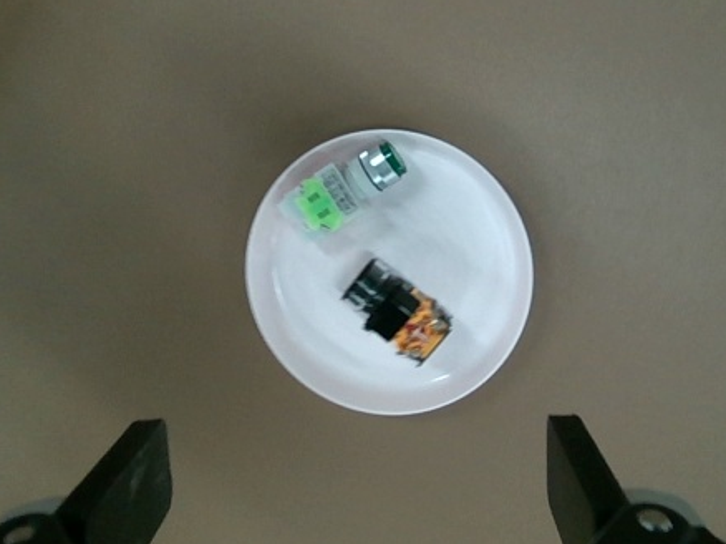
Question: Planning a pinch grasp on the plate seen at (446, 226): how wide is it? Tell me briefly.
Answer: Side to side, the width of the plate seen at (446, 226) is about 0.186 m.

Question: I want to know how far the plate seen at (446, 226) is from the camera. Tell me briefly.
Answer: The depth of the plate seen at (446, 226) is 0.416 m.

